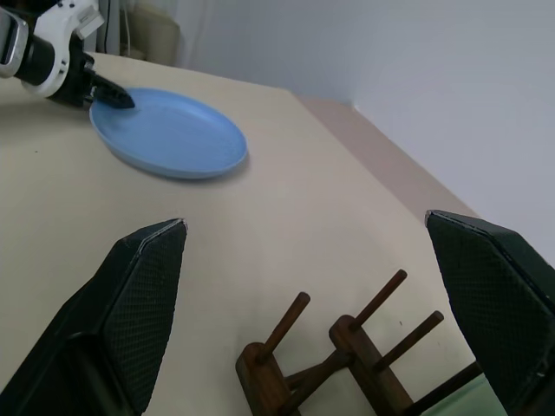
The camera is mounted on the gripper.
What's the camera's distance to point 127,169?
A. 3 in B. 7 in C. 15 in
C.
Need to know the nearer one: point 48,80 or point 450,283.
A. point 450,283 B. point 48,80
A.
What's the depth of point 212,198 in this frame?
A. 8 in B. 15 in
B.
